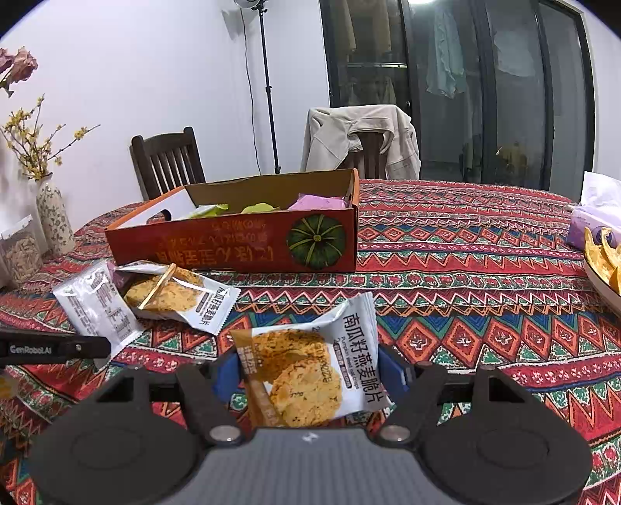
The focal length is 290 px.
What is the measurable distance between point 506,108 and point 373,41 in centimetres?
109.9

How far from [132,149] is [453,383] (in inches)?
43.48

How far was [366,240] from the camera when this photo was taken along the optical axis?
360 mm

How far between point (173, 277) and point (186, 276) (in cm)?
1.3

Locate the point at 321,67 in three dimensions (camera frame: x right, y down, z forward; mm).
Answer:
(67, -1408, 1535)

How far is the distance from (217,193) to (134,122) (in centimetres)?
68.2

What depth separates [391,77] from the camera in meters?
1.665

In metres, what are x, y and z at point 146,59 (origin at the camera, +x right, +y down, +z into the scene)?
(-0.651, -0.868, 0.740)

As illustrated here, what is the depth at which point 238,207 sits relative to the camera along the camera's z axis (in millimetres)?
503

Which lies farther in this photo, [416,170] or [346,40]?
[346,40]

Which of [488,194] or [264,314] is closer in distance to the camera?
[264,314]

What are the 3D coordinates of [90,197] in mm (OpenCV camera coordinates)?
(-666, -249, 654)

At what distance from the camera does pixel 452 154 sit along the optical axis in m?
2.028

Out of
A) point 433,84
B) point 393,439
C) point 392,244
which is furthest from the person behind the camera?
point 433,84

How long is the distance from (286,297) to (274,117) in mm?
1758

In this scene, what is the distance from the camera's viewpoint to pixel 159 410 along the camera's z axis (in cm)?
14.8

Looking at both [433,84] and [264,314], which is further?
[433,84]

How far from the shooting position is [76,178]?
1.923ft

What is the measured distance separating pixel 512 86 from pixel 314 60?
149.4cm

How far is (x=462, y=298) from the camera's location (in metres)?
0.236

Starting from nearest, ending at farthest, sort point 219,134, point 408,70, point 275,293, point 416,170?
1. point 275,293
2. point 416,170
3. point 219,134
4. point 408,70

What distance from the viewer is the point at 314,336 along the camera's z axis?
0.428 feet

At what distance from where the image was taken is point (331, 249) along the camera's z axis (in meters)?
0.281
